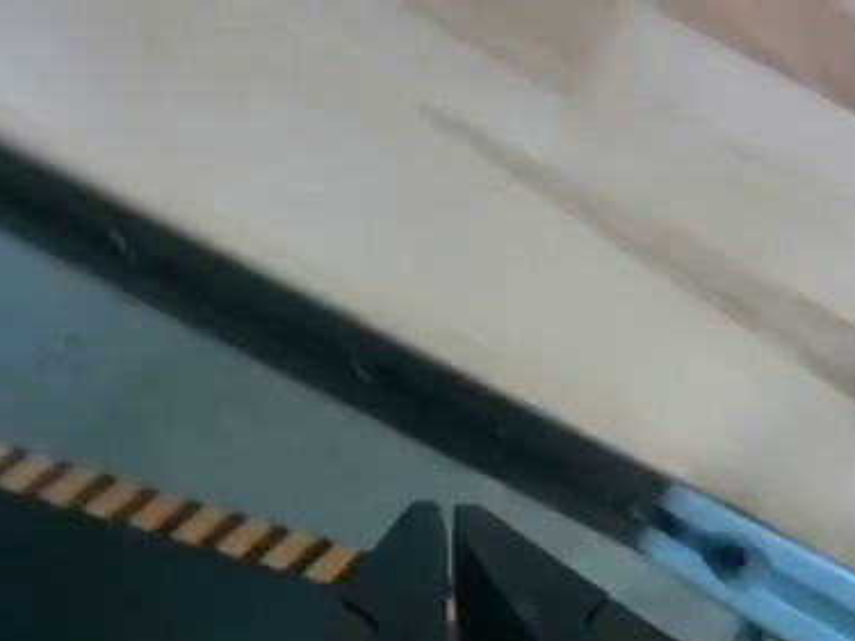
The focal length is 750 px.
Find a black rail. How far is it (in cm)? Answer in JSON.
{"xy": [215, 309], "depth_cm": 18.1}
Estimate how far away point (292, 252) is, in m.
0.179
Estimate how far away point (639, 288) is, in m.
0.178
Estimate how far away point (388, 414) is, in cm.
18.2
